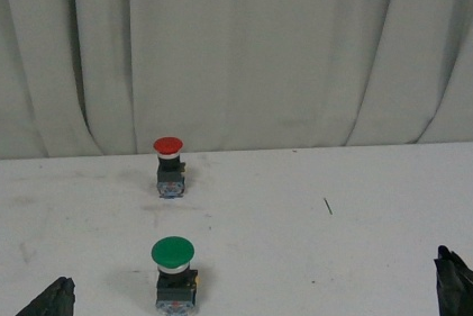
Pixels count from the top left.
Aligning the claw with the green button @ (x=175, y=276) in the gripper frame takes 33 millimetres to the left and 202 millimetres down.
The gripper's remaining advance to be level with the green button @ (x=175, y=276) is 223 millimetres.
